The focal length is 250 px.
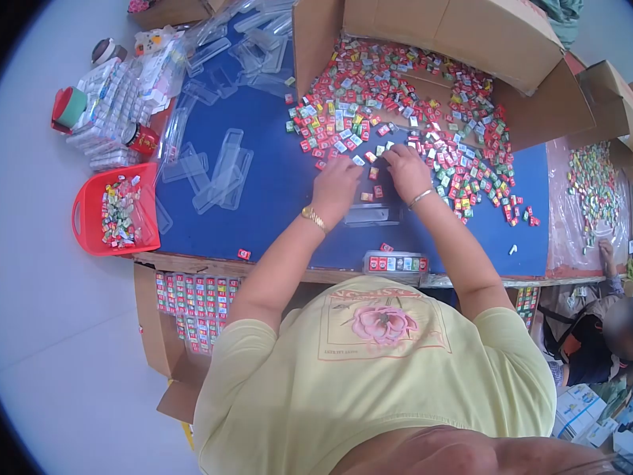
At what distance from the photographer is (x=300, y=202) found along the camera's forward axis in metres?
0.510

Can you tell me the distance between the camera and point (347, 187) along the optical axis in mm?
421

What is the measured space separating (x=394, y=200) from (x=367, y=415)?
0.440 meters

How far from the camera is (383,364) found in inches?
8.08

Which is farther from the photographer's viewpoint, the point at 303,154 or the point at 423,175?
the point at 303,154

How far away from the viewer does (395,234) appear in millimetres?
518

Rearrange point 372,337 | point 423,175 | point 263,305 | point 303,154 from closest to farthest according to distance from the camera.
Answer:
point 372,337, point 263,305, point 423,175, point 303,154

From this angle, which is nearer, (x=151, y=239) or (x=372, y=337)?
(x=372, y=337)

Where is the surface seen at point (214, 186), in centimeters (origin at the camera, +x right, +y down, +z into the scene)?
(-22.9, -11.2, 50.7)

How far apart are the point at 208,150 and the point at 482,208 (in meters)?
0.669

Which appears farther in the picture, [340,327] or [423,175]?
[423,175]

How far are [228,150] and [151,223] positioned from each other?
26.8 centimetres

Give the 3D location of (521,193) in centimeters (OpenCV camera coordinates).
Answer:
(54.9, -12.4, 48.0)

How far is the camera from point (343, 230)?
51.5 centimetres

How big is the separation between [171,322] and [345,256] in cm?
68.6

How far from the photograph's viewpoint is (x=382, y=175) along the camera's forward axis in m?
0.500

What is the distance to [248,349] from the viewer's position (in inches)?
10.08

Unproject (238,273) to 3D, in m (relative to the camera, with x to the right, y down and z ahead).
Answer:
(-0.163, 0.074, 0.491)

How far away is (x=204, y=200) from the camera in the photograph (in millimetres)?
512

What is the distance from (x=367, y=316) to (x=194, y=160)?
19.74 inches

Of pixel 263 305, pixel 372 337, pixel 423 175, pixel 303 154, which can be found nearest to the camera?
pixel 372 337

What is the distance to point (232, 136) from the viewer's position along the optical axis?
0.500 metres

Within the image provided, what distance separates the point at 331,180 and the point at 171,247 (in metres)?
0.418
